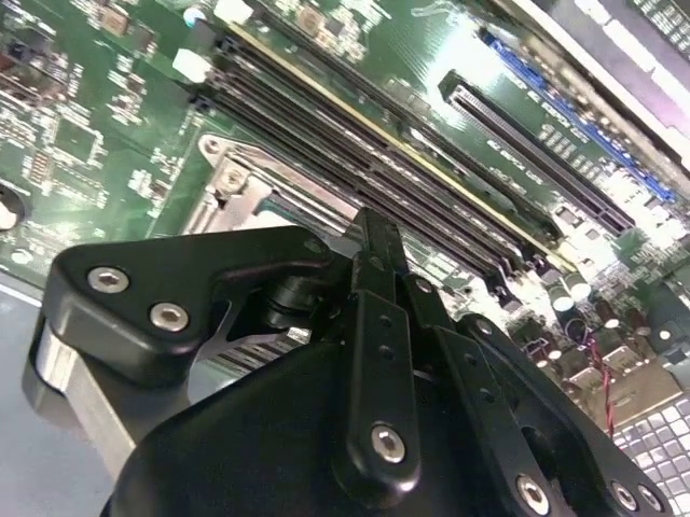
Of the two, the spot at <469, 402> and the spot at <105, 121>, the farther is the spot at <105, 121>.
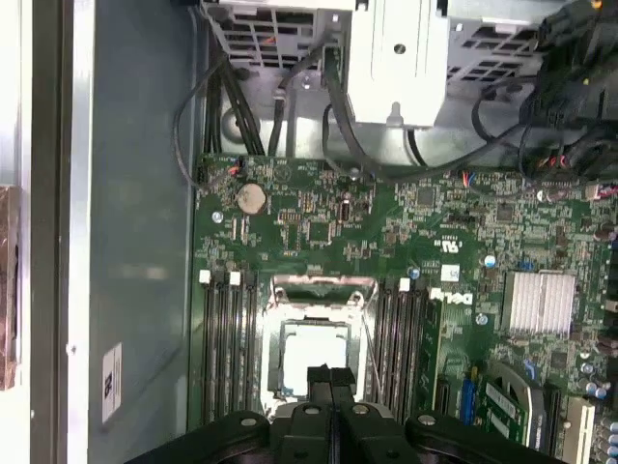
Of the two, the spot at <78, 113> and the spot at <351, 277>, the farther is the spot at <351, 277>.
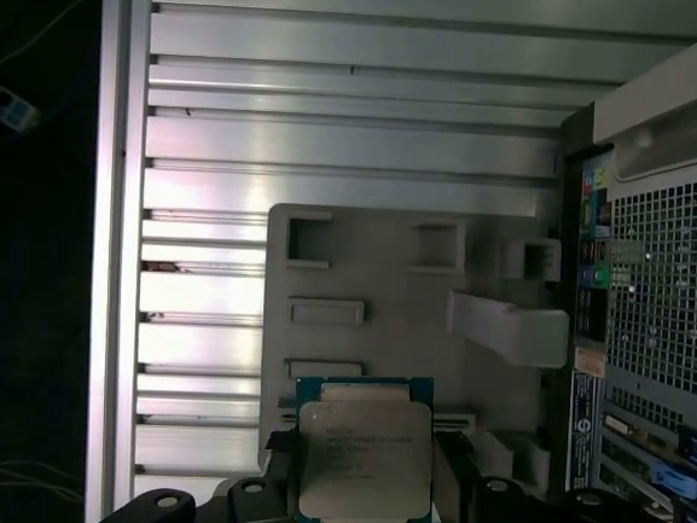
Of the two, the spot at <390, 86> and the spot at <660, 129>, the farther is the spot at <390, 86>.
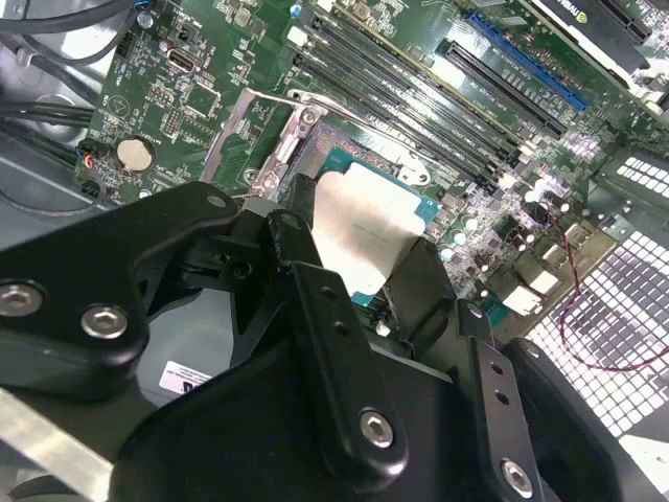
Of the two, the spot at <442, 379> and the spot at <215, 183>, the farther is the spot at <215, 183>.
